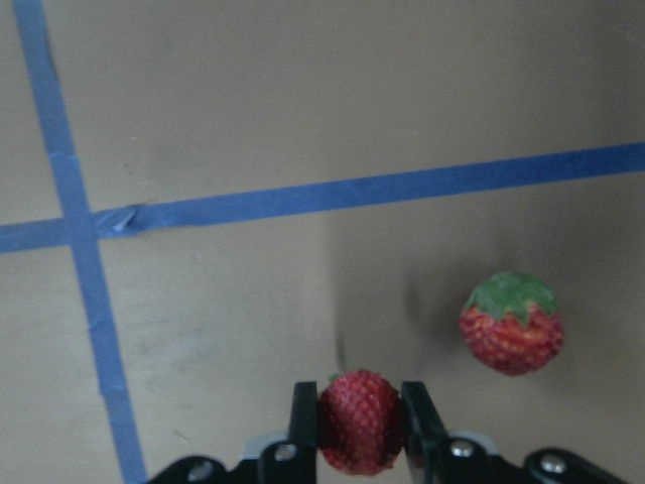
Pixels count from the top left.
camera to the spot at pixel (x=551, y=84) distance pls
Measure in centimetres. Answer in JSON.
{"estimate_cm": 15.9}
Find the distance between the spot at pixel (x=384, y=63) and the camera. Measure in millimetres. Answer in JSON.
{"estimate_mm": 158}
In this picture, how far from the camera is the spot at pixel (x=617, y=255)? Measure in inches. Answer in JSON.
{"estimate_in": 6.7}
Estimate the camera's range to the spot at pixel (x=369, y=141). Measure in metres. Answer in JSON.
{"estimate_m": 0.162}
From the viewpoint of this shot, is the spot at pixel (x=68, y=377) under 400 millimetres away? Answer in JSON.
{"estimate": true}
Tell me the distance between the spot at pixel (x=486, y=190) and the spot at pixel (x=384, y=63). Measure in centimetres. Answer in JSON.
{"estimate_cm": 5.6}
